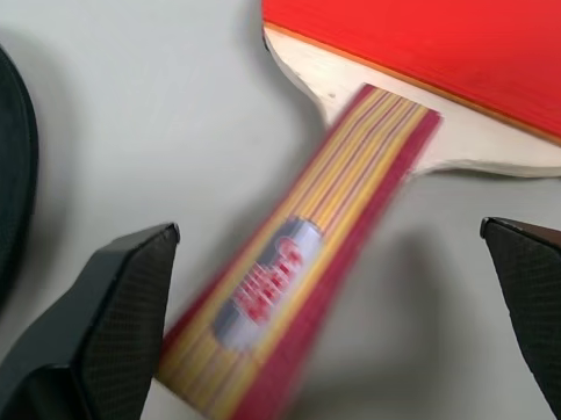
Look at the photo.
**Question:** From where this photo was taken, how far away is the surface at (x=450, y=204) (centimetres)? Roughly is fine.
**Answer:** 13 cm

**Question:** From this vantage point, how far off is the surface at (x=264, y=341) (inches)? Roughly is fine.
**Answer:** 4 in

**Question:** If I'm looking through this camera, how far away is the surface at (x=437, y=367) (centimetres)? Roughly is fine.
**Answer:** 11 cm

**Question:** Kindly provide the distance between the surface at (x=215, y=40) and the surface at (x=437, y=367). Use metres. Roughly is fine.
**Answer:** 0.13 m

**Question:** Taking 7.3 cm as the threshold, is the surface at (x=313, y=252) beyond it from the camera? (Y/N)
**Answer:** Y

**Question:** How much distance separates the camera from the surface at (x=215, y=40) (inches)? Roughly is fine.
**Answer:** 7 in

